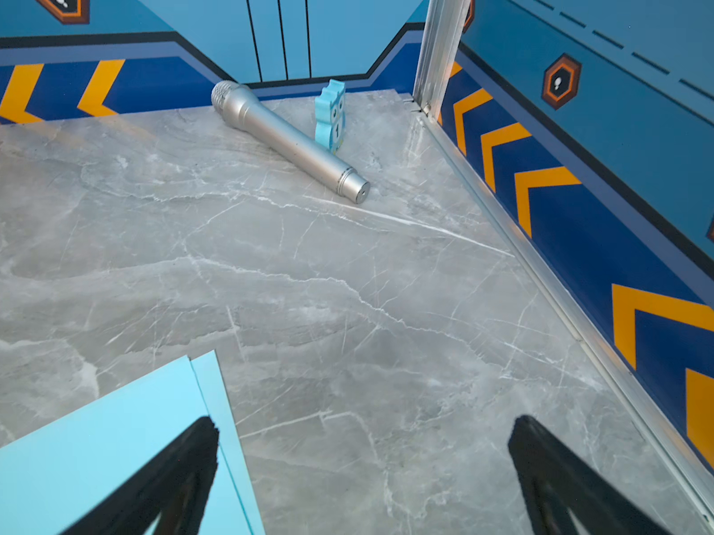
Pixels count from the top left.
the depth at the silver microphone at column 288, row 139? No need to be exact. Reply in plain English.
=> Somewhere near 34 cm.
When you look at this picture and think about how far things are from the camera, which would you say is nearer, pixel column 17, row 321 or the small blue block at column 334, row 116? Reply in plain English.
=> Pixel column 17, row 321 is in front.
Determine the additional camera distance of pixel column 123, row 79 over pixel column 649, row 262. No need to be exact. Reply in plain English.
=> I'd say 13 cm.
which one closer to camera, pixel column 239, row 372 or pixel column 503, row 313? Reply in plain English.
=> pixel column 239, row 372
